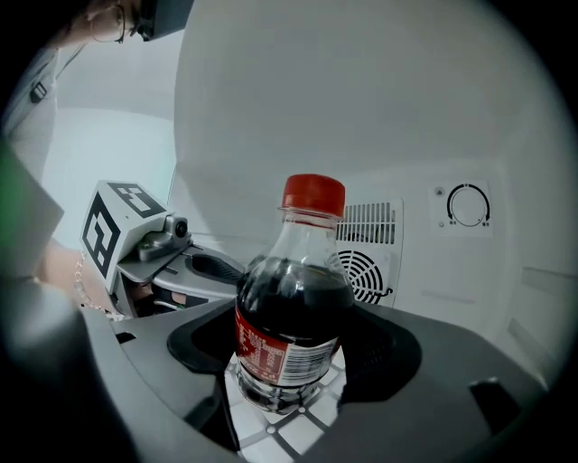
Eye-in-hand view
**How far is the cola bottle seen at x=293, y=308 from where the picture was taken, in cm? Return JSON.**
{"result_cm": 7.7}

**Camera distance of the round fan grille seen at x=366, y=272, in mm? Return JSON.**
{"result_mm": 135}

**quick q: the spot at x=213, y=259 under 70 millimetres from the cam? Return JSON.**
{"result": false}

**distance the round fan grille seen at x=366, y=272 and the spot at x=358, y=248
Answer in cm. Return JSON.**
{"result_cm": 2.9}

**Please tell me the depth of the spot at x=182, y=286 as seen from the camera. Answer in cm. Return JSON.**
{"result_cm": 8.7}

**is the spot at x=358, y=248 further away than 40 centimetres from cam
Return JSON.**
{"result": false}

